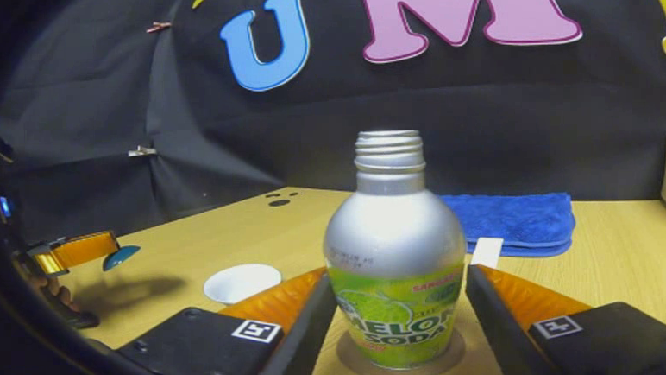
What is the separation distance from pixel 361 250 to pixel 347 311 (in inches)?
1.86

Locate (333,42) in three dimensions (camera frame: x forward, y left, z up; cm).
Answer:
(40.6, 1.8, 29.5)

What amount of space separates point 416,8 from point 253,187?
0.679 metres

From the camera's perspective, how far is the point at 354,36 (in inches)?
14.94

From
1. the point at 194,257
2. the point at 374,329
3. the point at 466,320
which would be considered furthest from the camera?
the point at 194,257

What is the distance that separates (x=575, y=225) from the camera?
23.8cm

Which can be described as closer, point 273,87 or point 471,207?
point 471,207

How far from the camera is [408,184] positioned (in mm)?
109

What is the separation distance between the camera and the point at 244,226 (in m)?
0.515

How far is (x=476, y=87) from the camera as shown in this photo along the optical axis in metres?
0.324

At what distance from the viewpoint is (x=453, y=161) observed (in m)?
0.414

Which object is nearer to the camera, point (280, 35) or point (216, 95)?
point (280, 35)

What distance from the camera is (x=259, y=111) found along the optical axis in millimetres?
607

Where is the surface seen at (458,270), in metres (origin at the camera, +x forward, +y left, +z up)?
(0.105, -0.056, -0.045)

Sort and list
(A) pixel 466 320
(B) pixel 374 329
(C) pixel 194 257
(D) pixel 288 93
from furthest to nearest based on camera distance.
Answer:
1. (D) pixel 288 93
2. (C) pixel 194 257
3. (A) pixel 466 320
4. (B) pixel 374 329

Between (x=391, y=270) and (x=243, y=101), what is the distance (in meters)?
0.657

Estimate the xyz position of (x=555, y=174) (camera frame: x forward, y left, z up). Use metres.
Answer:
(0.313, -0.360, 0.024)

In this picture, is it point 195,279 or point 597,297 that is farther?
point 195,279

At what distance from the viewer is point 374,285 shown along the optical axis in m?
0.101

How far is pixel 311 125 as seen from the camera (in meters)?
0.543

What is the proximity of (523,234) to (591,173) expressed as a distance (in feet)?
0.719

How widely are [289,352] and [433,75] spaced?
0.420 metres
